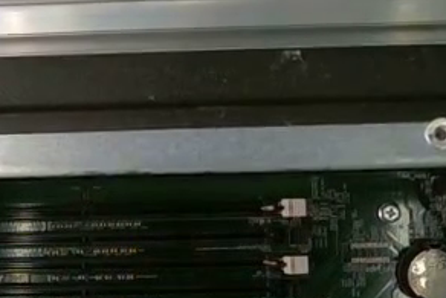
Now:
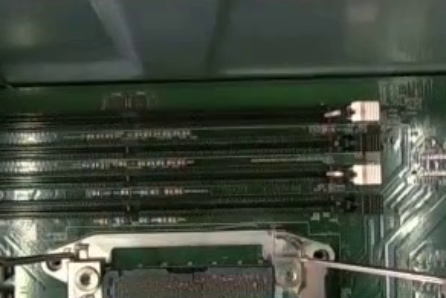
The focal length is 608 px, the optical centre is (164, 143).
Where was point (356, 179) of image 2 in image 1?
[286, 269]
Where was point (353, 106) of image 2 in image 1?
[283, 202]
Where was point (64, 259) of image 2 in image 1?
out of view
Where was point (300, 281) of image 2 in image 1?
out of view
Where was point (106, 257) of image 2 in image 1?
out of view
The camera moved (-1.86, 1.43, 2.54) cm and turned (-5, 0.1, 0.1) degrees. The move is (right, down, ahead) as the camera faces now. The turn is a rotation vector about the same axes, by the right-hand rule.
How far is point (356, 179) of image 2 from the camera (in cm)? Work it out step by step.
Same point in image 1: (286, 269)
Lens distortion: small
Corrected for the turn = (286, 269) rotated by (5, -0.1, -0.1) degrees = (283, 214)
Parallax in x = 283 - 356 = -73 px
Pixels from centre = 283 - 164 = 119 px
Depth = (focal length * move right - pixels from centre * move ahead) / parallax = (608 * (-1.86) - 119 * 2.54) / (-73) = (-1130.88 - 302.26) / (-73) = -1433.14 / (-73) = 19.6 cm
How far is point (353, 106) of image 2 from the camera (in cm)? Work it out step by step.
Same point in image 1: (283, 202)
Lens distortion: small
Corrected for the turn = (283, 202) rotated by (5, -0.1, -0.1) degrees = (281, 149)
Parallax in x = 281 - 353 = -72 px
Pixels from centre = 281 - 164 = 117 px
Depth = (focal length * move right - pixels from centre * move ahead) / parallax = (608 * (-1.86) - 117 * 2.54) / (-72) = (-1130.88 - 297.18) / (-72) = -1428.06 / (-72) = 19.8 cm
